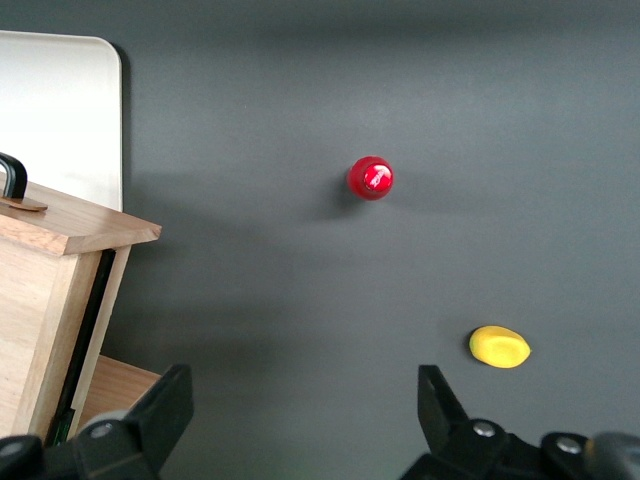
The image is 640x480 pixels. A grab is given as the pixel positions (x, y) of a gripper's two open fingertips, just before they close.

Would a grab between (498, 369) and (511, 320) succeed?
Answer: Yes

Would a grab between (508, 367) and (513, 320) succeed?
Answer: Yes

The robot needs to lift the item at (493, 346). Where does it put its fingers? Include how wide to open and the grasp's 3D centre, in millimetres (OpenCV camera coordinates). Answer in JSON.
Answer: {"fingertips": [[467, 336], [525, 338]], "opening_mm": 89, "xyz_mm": [261, 148, 582]}

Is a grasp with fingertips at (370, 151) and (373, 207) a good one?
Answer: Yes

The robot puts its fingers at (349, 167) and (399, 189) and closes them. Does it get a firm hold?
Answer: Yes

